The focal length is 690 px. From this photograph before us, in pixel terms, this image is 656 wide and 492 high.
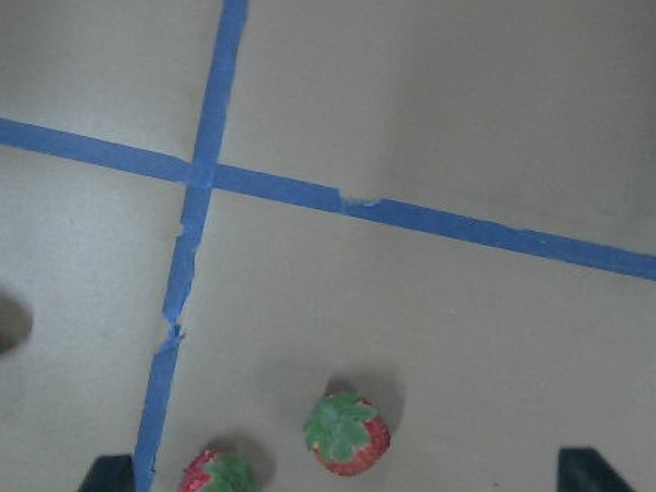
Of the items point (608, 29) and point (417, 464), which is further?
point (417, 464)

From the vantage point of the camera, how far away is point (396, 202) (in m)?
0.27

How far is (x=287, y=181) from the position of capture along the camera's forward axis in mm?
268

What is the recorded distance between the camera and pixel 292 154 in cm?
26.5

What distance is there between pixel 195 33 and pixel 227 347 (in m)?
0.12

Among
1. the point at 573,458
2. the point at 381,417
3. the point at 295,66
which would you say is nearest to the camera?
the point at 573,458

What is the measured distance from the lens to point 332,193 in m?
0.27

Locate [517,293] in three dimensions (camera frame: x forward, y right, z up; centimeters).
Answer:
(28.6, 7.6, -1.9)

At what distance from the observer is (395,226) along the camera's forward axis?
0.904 ft

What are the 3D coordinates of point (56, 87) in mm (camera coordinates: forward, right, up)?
(253, -102, 59)

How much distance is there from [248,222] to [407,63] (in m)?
0.09

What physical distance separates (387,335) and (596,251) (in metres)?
0.09

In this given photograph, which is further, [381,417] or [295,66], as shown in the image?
[381,417]

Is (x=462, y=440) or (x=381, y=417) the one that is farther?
(x=462, y=440)

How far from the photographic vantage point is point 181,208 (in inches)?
10.57

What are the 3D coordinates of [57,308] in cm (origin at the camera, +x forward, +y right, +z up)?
(27.7, -10.9, -2.5)

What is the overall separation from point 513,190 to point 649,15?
0.262 feet

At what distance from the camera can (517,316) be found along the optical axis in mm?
289

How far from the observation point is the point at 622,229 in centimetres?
28.1

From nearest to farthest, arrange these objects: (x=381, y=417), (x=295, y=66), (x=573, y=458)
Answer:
(x=573, y=458)
(x=295, y=66)
(x=381, y=417)

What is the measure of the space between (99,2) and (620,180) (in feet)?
0.69

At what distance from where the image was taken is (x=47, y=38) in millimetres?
248

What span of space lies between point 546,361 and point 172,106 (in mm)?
183
